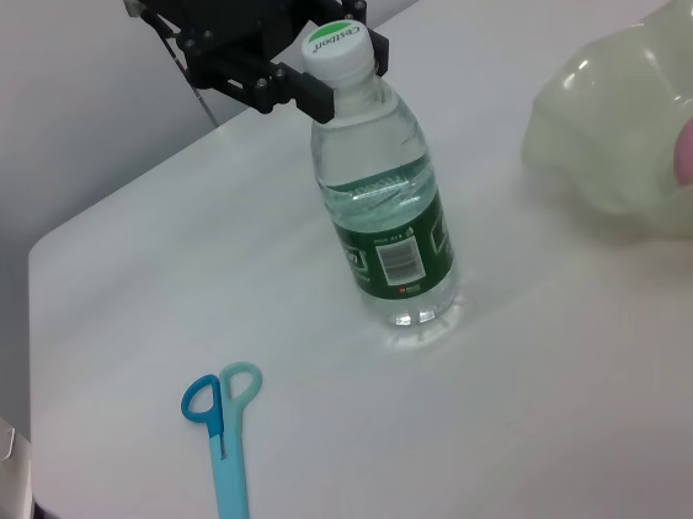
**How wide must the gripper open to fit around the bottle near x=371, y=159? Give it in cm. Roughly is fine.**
6 cm

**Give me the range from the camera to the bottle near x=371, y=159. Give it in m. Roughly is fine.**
0.36 m

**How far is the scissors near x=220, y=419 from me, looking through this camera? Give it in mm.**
447 mm

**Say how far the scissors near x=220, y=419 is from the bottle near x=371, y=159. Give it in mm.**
190 mm

